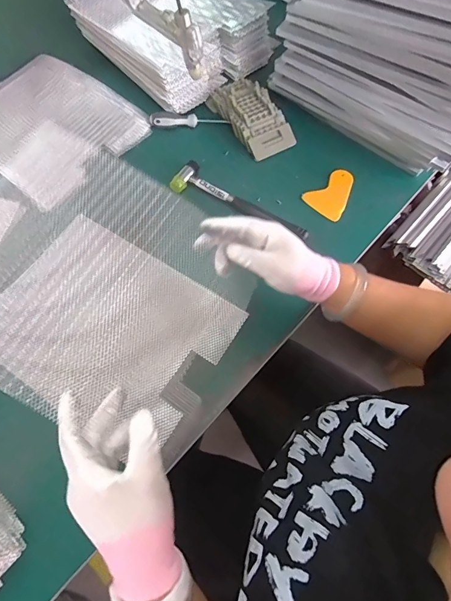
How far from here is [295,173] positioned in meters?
0.641

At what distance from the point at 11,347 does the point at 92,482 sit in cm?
14.0

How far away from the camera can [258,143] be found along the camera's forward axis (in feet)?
2.130

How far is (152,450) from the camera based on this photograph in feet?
1.015

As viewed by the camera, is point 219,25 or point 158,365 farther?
point 219,25

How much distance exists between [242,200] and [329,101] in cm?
24.2

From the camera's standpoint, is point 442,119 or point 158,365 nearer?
point 158,365

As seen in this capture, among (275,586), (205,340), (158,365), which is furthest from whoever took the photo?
(205,340)

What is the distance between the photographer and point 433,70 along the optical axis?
0.489 meters

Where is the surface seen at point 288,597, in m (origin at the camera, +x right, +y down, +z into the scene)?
(0.042, 0.202, 0.272)

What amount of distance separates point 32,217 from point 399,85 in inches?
24.12

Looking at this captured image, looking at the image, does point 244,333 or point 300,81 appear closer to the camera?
point 244,333

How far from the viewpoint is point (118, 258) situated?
1.429 feet

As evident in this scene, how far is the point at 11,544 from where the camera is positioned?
410 mm

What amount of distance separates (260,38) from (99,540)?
83.2 centimetres

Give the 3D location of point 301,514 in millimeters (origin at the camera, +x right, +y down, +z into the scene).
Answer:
(60, 171, 314)

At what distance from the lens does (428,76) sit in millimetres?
504

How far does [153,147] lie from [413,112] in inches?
16.96

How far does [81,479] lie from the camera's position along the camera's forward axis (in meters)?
0.300

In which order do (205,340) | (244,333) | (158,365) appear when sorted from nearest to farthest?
(158,365)
(205,340)
(244,333)

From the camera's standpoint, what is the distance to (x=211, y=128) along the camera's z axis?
2.219 ft

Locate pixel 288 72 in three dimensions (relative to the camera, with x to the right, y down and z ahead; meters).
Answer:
(0.112, -0.408, 0.641)

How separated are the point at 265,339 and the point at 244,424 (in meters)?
0.214
